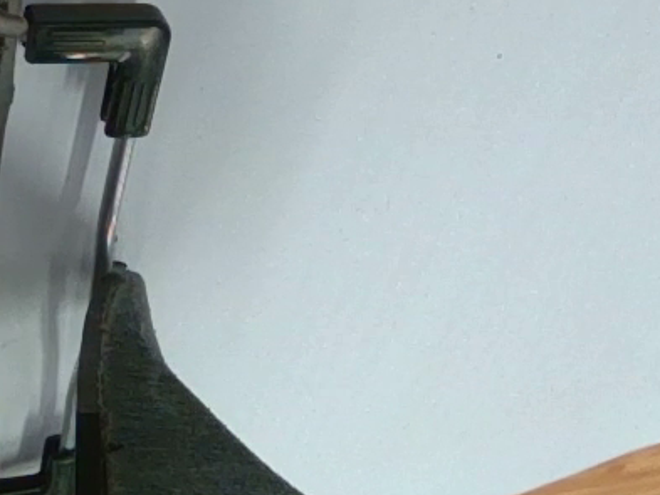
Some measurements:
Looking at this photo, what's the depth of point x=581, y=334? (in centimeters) Around 25.1 centimeters.
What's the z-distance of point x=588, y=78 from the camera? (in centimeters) About 18.8 centimeters from the camera.
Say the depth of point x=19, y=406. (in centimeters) Depth: 9.3 centimeters.
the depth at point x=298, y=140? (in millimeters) It's about 165 millimeters away.
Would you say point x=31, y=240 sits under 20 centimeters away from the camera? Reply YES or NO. YES.
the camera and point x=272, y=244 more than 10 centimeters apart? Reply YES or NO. YES.
